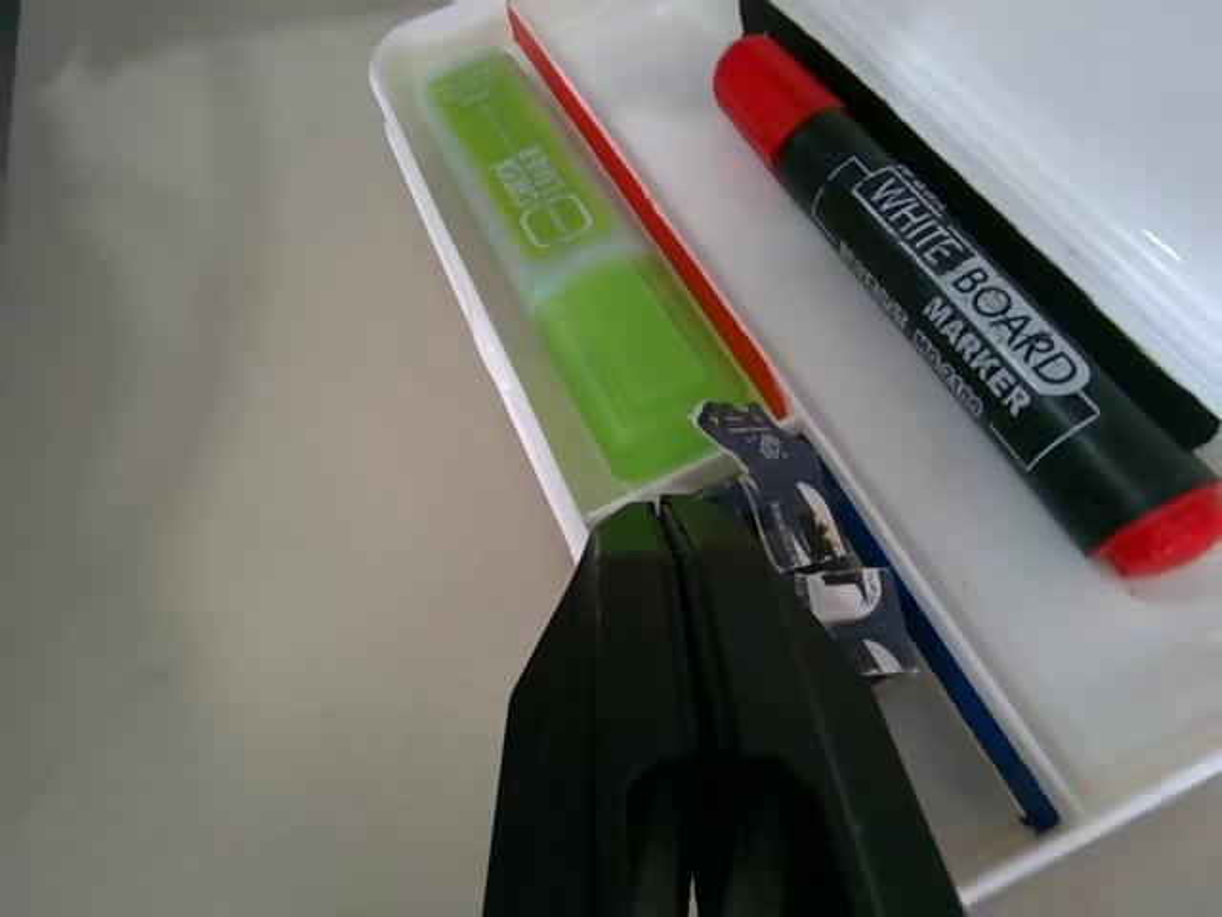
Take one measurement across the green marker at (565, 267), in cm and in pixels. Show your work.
Actual span ≈ 2.3 cm
Edges: (519, 294), (634, 229)
Span in pixels = √((634 − 519)² + (294 − 229)²) = 132 px
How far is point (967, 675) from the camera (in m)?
0.098
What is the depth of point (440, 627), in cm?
13.1
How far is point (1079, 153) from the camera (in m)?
0.113
